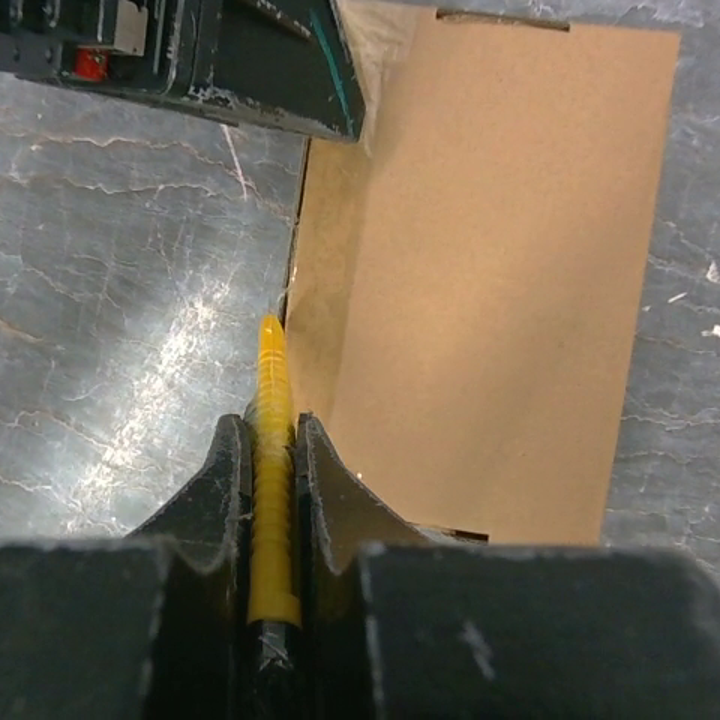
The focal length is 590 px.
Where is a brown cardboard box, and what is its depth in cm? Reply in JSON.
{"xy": [465, 288], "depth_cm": 22.1}
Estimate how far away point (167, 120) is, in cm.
26.4
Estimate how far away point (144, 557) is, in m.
0.040
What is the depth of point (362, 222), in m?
0.223
